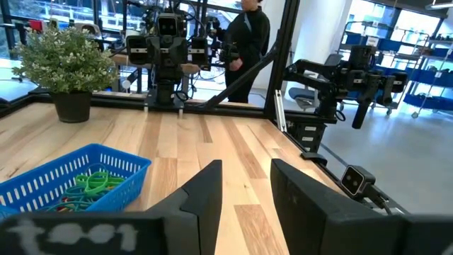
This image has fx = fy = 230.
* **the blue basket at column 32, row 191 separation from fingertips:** 322 millimetres.
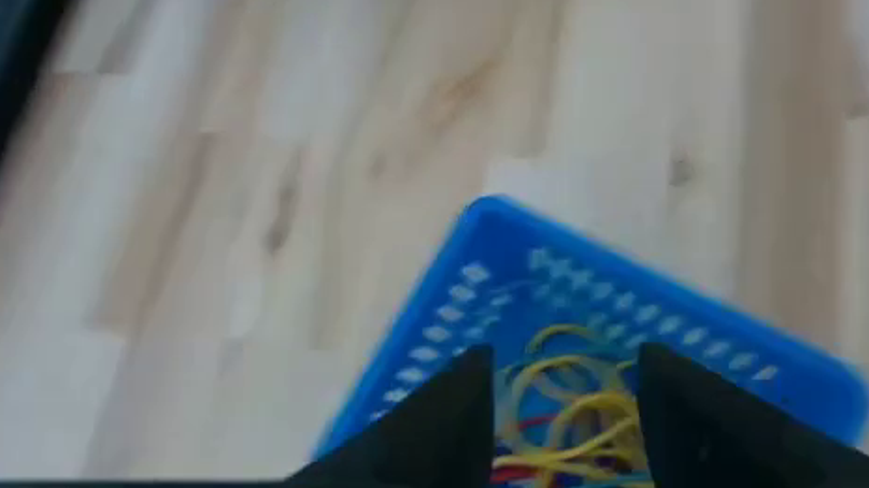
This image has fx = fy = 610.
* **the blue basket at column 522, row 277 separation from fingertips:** 88 millimetres.
